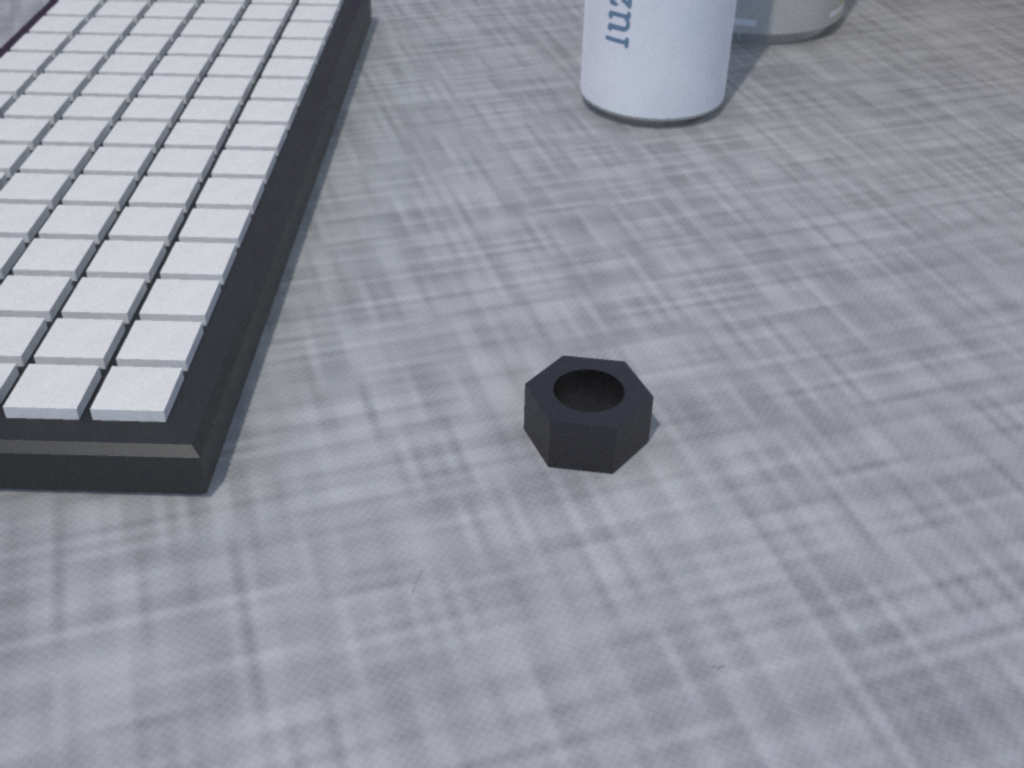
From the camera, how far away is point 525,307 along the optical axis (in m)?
0.32

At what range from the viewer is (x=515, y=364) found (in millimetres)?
297

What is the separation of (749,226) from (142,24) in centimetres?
24.7

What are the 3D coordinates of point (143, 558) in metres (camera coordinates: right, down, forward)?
(-0.076, 0.036, 0.240)

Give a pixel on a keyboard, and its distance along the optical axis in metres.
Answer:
(151,223), 0.319 metres

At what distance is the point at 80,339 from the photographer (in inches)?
10.75

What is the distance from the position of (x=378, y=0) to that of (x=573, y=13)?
0.289 feet

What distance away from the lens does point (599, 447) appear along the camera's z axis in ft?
0.85

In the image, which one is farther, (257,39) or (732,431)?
(257,39)

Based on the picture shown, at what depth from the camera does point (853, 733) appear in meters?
0.21

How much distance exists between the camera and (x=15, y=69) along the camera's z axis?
40.5 cm

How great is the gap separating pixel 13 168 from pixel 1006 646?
0.30 metres

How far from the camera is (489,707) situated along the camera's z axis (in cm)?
21.1

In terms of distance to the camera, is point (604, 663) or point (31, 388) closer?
point (604, 663)

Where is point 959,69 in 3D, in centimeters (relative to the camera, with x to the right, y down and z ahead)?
(17.9, -12.6, 46.5)

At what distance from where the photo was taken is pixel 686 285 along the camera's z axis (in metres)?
0.33

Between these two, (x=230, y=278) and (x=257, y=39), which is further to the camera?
(x=257, y=39)

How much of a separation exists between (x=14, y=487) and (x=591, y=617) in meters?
0.13
